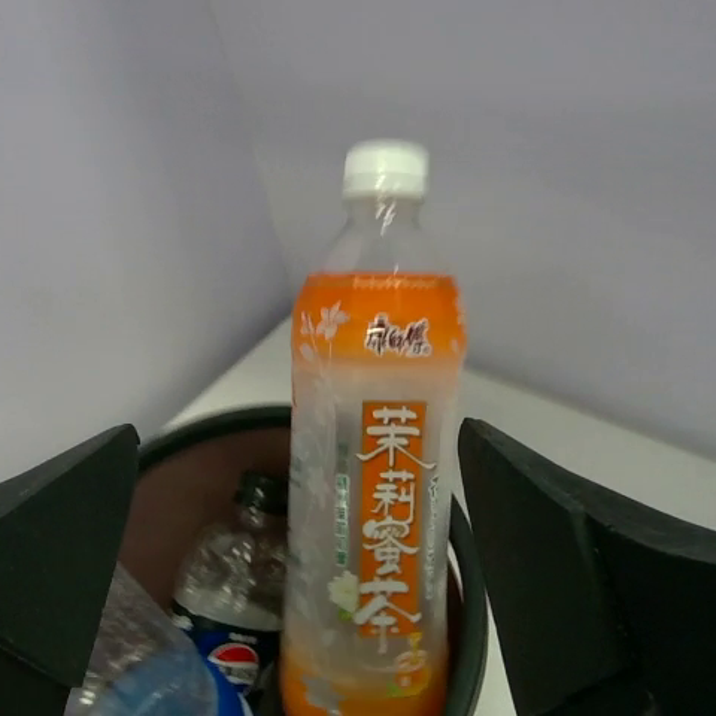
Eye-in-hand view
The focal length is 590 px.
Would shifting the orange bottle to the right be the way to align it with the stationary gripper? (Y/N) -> N
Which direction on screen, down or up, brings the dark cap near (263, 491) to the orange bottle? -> up
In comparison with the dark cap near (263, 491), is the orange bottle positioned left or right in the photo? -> right
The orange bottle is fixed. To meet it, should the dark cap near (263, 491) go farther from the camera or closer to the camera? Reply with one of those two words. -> closer
